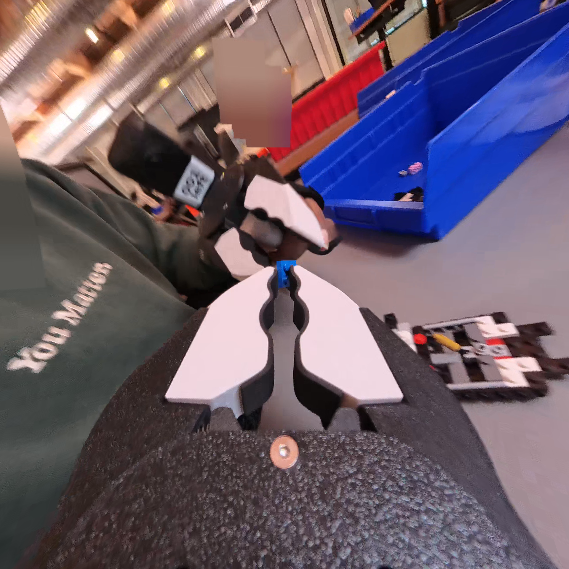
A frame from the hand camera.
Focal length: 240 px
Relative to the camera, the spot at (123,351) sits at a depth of 23.3 cm.
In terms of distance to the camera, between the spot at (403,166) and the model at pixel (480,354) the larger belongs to the spot at (403,166).
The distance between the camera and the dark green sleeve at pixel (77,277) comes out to 23.5 cm.
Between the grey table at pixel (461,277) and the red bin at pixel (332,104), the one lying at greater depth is the red bin.
